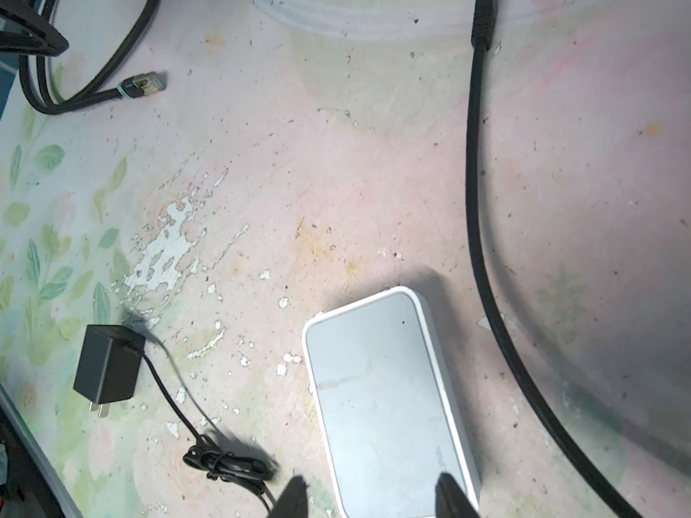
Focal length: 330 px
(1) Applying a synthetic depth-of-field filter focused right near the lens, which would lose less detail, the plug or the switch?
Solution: The switch
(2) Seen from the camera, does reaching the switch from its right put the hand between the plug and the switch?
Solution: No
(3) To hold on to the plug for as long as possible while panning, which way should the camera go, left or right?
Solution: Left
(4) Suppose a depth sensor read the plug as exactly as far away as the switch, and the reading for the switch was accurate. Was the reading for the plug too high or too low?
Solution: Too low
